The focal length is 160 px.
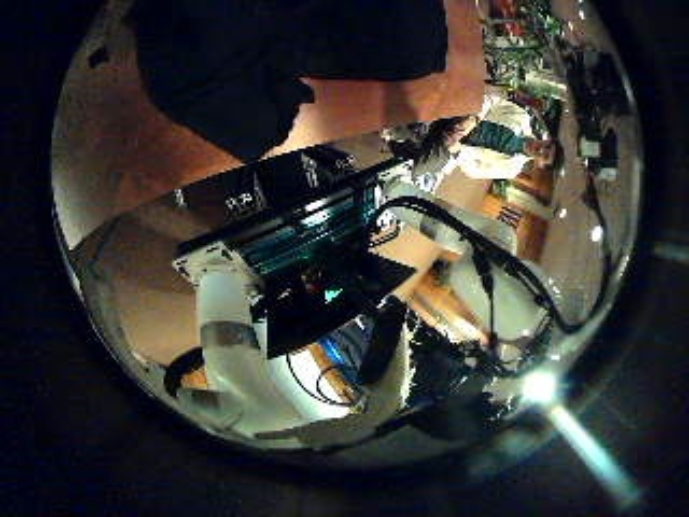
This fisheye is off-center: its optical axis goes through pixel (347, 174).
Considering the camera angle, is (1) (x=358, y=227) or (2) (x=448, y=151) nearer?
(1) (x=358, y=227)

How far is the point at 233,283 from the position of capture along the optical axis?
0.715ft

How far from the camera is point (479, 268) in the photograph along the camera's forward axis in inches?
5.81

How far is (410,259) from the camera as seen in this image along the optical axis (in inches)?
100.81

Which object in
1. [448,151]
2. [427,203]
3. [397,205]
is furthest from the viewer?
[448,151]

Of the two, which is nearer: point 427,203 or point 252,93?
point 252,93

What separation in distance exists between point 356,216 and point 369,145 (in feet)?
3.181

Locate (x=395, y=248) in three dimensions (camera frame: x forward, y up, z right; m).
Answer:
(2.061, -1.016, 0.658)

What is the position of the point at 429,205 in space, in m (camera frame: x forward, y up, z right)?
(0.232, -0.048, 0.127)

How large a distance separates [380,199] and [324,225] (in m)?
0.153

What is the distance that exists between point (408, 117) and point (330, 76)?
18.0 cm

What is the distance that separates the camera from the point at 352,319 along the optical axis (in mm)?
233

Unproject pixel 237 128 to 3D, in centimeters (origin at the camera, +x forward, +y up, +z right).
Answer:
(14.9, 4.9, -11.5)

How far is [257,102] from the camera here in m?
0.151

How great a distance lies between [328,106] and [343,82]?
4.1cm

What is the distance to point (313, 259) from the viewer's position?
0.361m

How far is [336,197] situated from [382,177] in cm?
12.0

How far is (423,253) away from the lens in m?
2.832

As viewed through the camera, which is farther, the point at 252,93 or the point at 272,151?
the point at 272,151

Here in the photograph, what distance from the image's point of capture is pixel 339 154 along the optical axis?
39.7cm

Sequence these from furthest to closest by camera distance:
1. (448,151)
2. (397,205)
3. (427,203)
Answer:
(448,151)
(397,205)
(427,203)

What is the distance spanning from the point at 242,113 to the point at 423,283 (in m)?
5.075

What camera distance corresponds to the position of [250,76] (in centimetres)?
13.7
